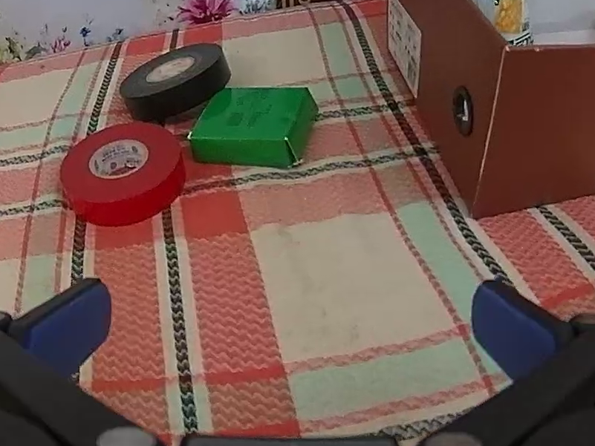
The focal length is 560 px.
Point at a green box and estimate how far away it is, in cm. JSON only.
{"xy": [253, 126], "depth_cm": 30.3}
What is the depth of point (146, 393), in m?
0.196
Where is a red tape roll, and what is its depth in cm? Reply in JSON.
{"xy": [122, 174], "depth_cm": 28.1}
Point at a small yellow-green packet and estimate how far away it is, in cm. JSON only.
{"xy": [509, 10], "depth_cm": 32.9}
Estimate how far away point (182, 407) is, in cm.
19.1
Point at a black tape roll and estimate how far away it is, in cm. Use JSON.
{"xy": [174, 82], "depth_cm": 32.7}
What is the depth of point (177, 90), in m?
0.324
